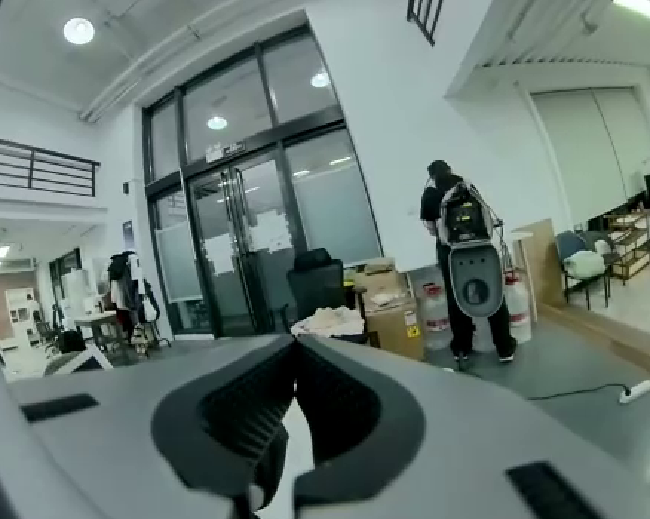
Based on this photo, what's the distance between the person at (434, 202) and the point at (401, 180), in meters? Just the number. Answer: 0.786
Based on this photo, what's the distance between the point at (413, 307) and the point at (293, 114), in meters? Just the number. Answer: 2.654
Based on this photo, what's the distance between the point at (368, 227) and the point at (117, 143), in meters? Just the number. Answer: 4.620
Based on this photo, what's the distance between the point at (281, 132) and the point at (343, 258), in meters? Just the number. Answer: 1.797
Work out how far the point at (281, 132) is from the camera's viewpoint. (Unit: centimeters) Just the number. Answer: 255.2
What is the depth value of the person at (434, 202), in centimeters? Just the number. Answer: 153.9
